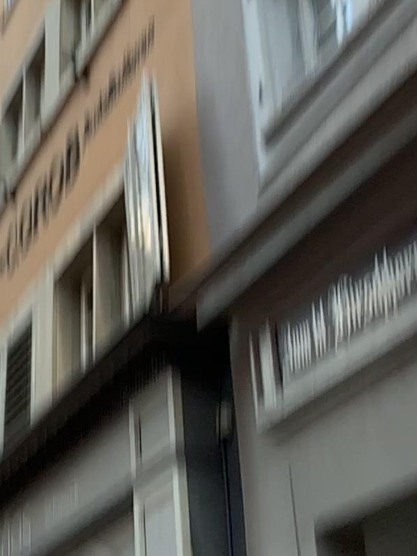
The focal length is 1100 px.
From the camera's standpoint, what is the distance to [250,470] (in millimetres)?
4839

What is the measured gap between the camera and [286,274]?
4.48 m

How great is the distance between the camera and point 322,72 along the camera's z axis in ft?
14.8

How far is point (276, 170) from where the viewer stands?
4.67 meters

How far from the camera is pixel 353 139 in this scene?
11.9 feet

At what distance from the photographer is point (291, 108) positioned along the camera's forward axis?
475cm

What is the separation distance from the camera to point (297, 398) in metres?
4.44

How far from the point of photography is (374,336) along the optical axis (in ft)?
13.0
